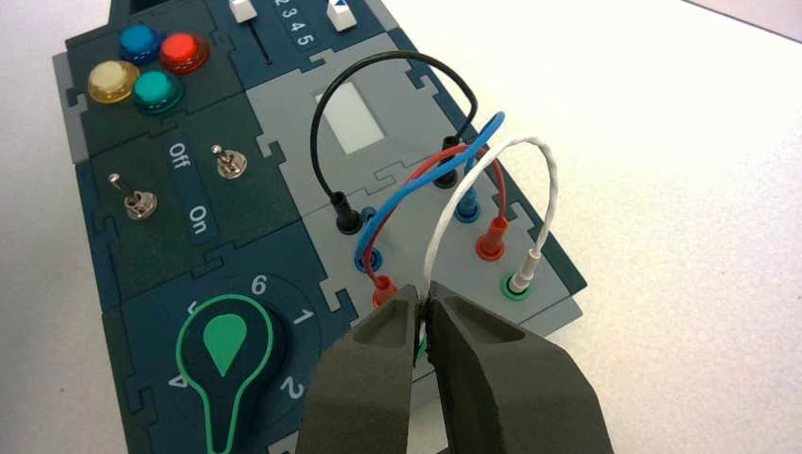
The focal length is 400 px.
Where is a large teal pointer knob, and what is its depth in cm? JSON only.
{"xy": [229, 345], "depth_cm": 16.8}
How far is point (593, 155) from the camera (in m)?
0.317
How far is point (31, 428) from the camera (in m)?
0.260
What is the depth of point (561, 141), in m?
0.324
